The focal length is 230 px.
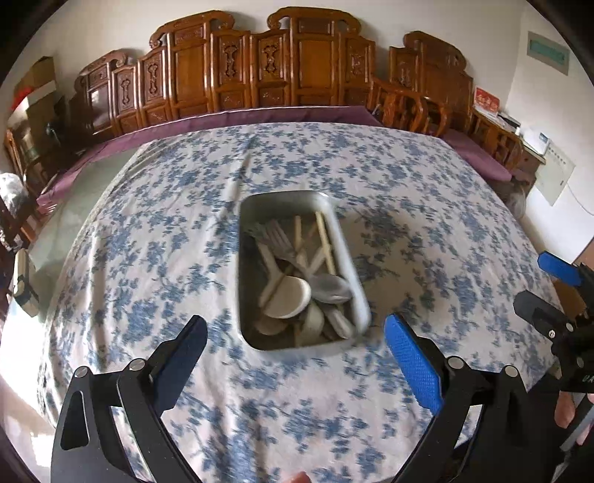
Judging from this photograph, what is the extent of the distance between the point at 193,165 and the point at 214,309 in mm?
362

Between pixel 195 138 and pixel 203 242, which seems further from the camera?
pixel 195 138

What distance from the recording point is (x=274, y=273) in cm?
26.7

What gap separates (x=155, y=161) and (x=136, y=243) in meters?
0.306

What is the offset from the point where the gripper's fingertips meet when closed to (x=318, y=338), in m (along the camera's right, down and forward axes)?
(0.024, 0.058, 0.104)

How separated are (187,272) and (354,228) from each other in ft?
0.830

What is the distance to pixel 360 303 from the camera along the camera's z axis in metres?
0.220

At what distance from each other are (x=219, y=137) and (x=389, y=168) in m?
0.452

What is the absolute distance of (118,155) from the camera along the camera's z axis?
54.7 cm

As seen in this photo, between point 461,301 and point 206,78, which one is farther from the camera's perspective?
point 206,78

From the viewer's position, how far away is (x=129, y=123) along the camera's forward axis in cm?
97.7

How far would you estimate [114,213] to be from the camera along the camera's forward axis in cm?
36.3

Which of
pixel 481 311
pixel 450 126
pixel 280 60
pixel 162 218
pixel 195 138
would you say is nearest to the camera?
pixel 481 311

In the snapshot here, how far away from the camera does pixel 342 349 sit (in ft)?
0.728

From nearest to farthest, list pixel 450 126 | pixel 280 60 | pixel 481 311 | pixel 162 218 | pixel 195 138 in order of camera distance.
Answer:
pixel 481 311
pixel 162 218
pixel 195 138
pixel 280 60
pixel 450 126

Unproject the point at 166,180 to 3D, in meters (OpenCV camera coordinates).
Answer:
(-0.286, -0.158, 0.425)

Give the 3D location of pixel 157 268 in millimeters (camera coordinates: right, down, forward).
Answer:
(-202, 23, 288)

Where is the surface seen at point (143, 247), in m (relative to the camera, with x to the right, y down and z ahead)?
(-0.248, -0.009, 0.310)

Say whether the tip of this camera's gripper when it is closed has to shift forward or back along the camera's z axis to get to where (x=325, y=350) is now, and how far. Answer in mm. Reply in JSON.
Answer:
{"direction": "forward", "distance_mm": 77}

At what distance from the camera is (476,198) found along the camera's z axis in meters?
0.432

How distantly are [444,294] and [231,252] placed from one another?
310 mm

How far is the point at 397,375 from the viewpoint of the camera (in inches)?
8.26

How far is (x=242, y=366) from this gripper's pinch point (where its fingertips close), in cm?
13.5

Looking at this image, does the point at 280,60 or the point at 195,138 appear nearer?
the point at 195,138

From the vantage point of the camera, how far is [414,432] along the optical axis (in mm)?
165

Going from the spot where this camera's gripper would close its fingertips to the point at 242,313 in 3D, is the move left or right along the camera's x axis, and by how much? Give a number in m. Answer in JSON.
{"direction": "left", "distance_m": 0.053}

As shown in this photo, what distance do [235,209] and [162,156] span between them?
0.348 m
